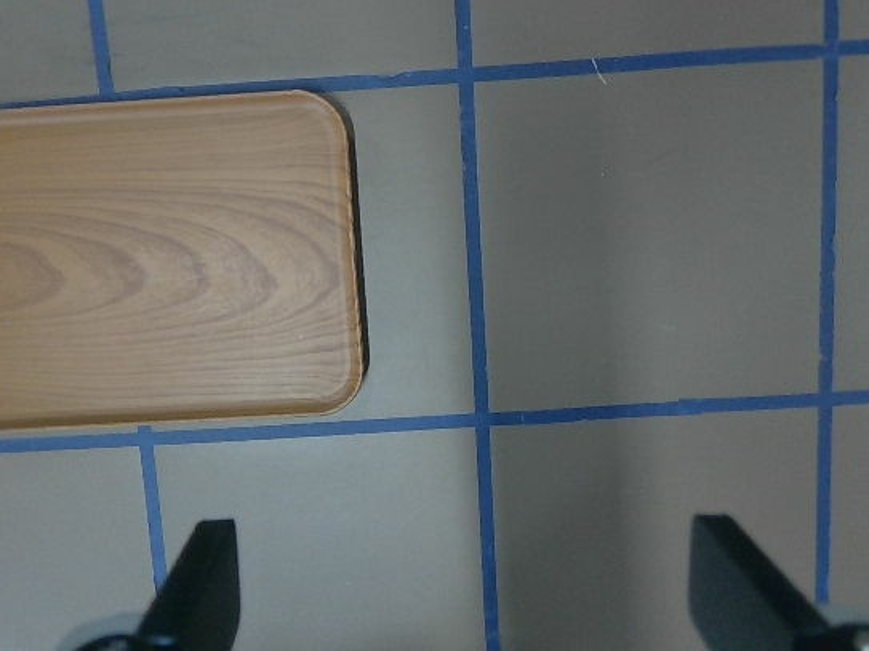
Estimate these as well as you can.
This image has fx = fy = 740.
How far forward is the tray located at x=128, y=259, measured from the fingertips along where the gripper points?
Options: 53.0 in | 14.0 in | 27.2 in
14.0 in

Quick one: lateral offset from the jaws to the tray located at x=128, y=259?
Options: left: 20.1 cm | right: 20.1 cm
left: 20.1 cm

